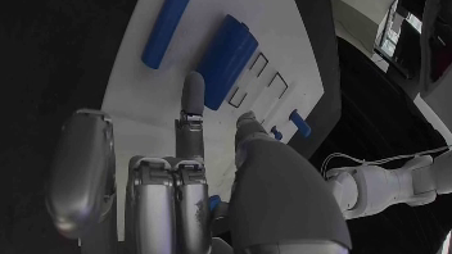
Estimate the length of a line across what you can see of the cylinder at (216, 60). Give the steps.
Real span: about 3.1 cm
Edges: (204, 52), (239, 74)
Span in the image = sqrt((239 - 204)^2 + (74 - 52)^2) = 41 px
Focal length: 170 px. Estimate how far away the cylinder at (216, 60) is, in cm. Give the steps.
Depth = focal length * real span / span in the image = 170 * 3.1 / 41 = 12.9 cm
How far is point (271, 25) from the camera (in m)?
0.16
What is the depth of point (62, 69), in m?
0.09
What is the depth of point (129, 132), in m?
0.15
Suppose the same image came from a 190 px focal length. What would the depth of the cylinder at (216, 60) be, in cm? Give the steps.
Depth = focal length * real span / span in the image = 190 * 3.1 / 41 = 14.4 cm
